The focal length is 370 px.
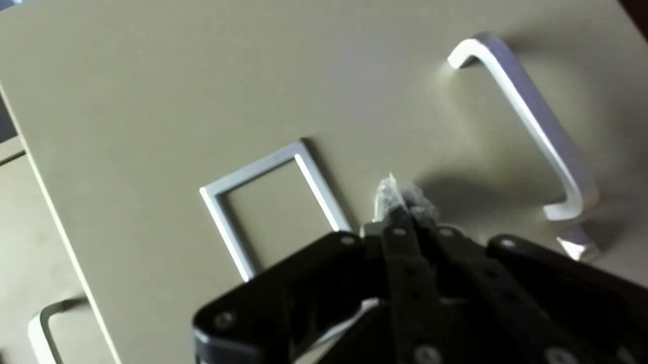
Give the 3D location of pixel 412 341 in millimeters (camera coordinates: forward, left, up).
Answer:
(72, -17, -31)

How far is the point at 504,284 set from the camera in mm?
93

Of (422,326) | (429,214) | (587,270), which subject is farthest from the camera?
(429,214)

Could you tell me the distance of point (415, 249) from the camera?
4.51 inches

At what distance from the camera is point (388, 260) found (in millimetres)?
104

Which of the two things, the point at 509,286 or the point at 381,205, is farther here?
the point at 381,205

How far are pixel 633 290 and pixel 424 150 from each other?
96 millimetres

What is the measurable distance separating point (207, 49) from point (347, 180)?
0.092m

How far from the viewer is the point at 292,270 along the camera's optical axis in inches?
4.09

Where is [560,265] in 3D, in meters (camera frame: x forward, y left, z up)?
(0.108, -0.069, -0.024)

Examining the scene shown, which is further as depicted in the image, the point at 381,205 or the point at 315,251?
the point at 381,205

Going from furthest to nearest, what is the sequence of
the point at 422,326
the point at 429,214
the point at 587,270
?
the point at 429,214, the point at 587,270, the point at 422,326

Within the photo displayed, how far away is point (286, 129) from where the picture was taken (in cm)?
17.6

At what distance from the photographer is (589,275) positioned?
103mm

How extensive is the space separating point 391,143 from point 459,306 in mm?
96

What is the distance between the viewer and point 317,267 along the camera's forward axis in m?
0.105

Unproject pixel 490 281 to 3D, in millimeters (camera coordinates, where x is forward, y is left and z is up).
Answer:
(94, -42, -25)

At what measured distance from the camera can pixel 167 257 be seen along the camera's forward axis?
17.2cm

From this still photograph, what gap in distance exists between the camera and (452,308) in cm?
9.2

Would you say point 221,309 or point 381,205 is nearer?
point 221,309

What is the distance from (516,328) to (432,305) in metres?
0.017

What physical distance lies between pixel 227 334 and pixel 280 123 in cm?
11.3

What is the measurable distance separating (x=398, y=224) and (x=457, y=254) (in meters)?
0.027
